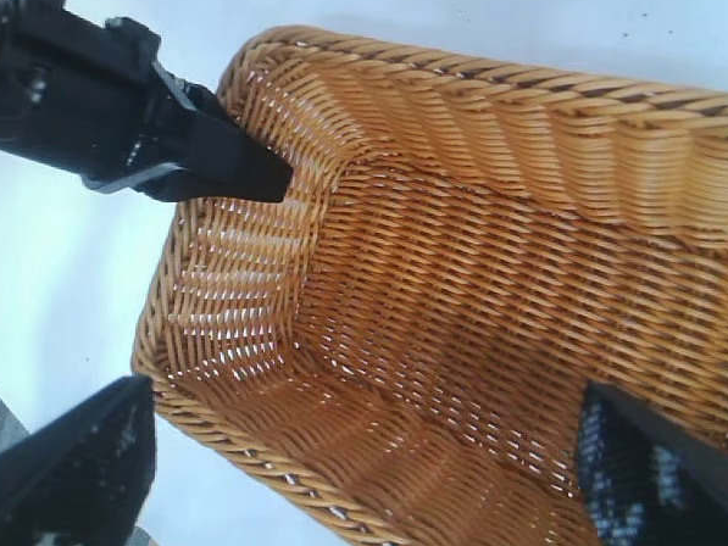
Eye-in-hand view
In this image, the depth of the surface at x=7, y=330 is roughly 495 mm.
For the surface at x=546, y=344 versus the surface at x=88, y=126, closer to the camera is the surface at x=88, y=126.
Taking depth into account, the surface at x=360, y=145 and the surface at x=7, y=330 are 334 mm apart.
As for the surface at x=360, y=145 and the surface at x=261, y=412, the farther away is the surface at x=360, y=145.
